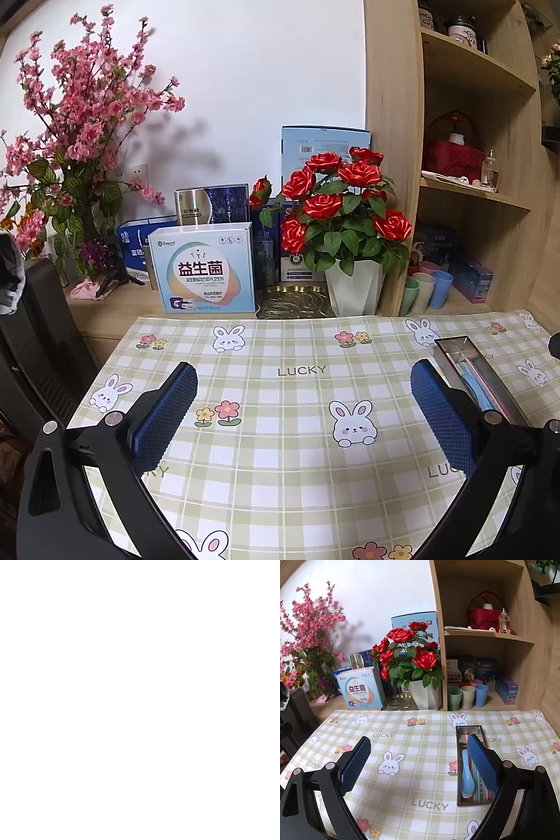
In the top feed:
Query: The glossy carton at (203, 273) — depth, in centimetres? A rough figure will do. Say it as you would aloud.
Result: Sixty-eight centimetres
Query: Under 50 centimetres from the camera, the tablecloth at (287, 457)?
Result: Yes
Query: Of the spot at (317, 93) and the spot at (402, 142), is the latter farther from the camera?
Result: No
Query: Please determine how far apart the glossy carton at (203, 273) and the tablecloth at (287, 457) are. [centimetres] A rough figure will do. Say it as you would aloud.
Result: Forty-nine centimetres
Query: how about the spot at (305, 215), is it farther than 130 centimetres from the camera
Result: No
